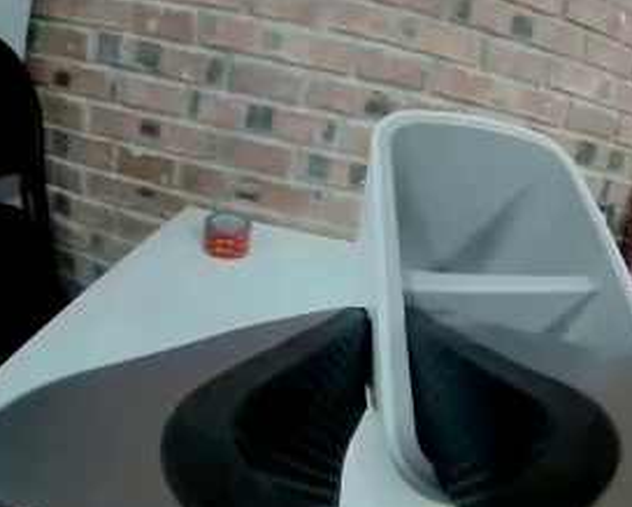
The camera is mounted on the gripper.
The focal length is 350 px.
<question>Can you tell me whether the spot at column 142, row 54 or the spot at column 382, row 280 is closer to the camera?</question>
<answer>the spot at column 382, row 280</answer>
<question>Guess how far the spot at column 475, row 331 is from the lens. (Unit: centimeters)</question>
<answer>approximately 10.0 cm</answer>
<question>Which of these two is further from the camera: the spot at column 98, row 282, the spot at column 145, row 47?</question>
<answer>the spot at column 145, row 47</answer>
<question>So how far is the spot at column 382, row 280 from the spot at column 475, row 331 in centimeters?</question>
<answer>approximately 3.2 cm</answer>
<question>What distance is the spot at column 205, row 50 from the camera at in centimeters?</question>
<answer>approximately 46.1 cm</answer>
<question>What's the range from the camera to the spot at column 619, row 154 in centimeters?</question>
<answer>approximately 47.2 cm</answer>
